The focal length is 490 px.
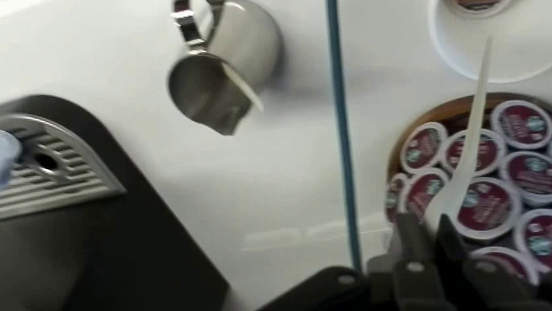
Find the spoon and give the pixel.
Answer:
[470, 142]

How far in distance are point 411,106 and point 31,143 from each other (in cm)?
39.2

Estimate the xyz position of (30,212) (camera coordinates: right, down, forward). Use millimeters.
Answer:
(-295, 71, 626)

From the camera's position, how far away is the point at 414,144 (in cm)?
42.9

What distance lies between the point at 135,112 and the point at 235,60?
20.3 cm

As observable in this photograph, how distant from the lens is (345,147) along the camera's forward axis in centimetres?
39.2

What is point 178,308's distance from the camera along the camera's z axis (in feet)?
2.085

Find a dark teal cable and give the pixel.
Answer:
(338, 82)

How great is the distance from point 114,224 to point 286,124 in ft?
0.727

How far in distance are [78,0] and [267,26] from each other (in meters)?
0.173

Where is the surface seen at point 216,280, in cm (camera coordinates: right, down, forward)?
(-8.5, 18.0, 70.5)

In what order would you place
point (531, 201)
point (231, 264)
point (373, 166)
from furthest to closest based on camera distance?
point (231, 264) → point (373, 166) → point (531, 201)

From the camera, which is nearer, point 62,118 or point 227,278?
point 62,118

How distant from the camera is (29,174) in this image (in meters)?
0.576

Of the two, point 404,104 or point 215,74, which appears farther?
point 404,104

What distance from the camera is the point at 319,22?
42.5 centimetres

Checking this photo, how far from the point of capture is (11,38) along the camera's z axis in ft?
1.672

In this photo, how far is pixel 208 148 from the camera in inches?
21.70

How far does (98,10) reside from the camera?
0.467 meters
